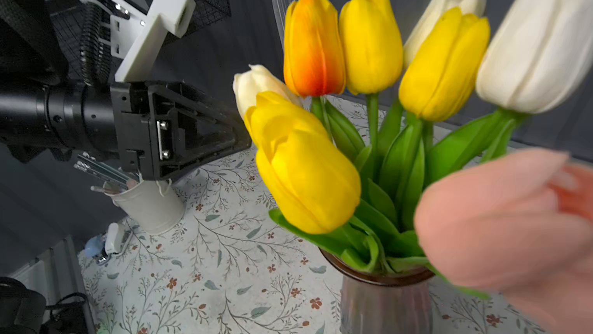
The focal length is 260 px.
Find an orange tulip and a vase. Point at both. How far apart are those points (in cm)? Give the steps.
Orange tulip: pixel (313, 48), depth ~ 12.4 cm
Vase: pixel (385, 302), depth ~ 21.0 cm
Gap in the image plane ~ 15.6 cm
Depth gap = 21.0 - 12.4 = 8.6 cm
Total distance = sqrt(gap in the image plane**2 + depth gap**2) = sqrt(15.6**2 + 8.6**2) = 17.8 cm
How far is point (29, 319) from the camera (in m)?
0.33
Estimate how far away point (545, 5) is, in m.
0.09
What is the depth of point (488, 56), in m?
0.10
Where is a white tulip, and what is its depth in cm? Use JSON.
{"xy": [540, 55], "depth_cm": 9.1}
